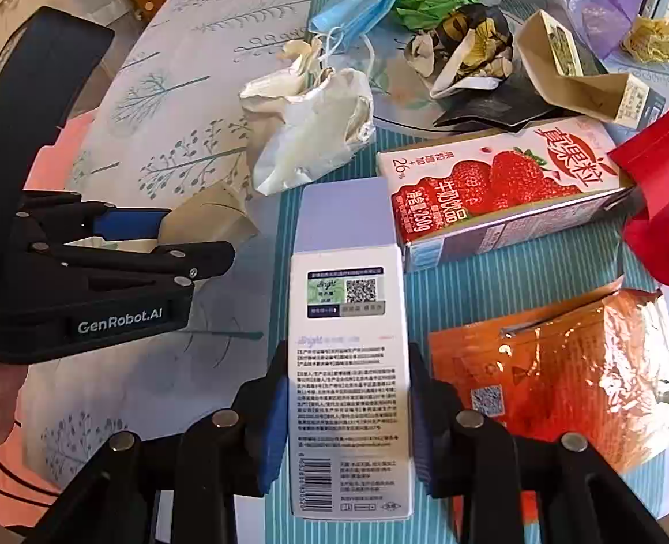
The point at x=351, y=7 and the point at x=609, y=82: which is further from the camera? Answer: The point at x=351, y=7
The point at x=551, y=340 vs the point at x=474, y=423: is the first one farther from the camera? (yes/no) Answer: Yes
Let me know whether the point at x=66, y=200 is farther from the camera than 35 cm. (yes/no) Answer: No
